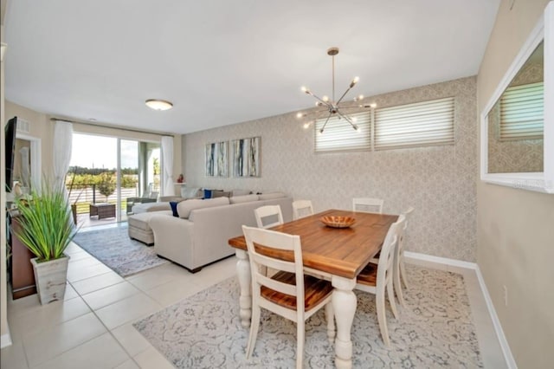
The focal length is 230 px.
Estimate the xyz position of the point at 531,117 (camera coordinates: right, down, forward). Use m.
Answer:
(1.34, -0.35, 1.19)

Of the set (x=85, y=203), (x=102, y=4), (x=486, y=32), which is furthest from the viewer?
(x=85, y=203)

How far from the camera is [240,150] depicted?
5.72 meters

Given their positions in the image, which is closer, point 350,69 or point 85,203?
point 350,69

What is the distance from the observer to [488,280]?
2.21 meters

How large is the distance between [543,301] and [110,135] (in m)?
7.56

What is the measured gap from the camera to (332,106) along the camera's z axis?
98.1 inches

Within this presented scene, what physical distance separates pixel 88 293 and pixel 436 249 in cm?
439

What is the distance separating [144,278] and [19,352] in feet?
3.84

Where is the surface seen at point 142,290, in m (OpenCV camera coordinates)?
(-1.46, 1.15, 2.45)

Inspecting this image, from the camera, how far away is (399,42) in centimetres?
225

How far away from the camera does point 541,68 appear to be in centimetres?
105

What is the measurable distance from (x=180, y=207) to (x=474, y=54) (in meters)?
3.94

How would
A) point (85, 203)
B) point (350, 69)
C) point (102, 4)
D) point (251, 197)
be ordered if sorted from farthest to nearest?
1. point (85, 203)
2. point (251, 197)
3. point (350, 69)
4. point (102, 4)

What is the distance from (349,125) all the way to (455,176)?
176 cm

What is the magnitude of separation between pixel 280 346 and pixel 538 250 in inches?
63.9

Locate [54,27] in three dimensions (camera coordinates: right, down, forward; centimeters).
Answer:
(-199, -140, 202)

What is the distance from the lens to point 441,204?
3.22m

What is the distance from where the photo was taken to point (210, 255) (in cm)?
307

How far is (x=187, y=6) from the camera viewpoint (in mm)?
1780

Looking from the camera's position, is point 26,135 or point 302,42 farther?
point 26,135

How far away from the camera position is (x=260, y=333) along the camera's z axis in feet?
5.86

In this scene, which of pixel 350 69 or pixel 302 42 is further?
pixel 350 69
